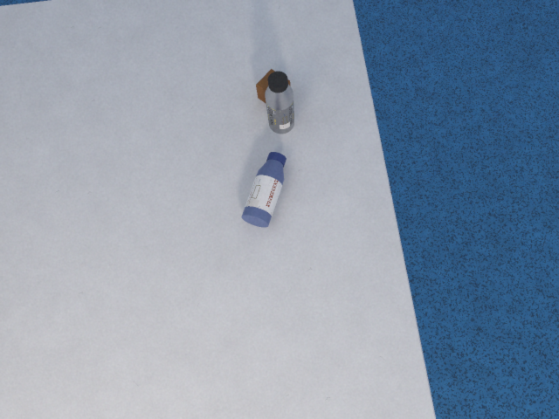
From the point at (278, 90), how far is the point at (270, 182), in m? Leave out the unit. 0.138
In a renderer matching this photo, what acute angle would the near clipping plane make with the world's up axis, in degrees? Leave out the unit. 68
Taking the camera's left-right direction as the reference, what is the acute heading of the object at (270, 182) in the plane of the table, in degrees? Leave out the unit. 73
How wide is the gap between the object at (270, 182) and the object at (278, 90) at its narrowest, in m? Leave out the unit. 0.053
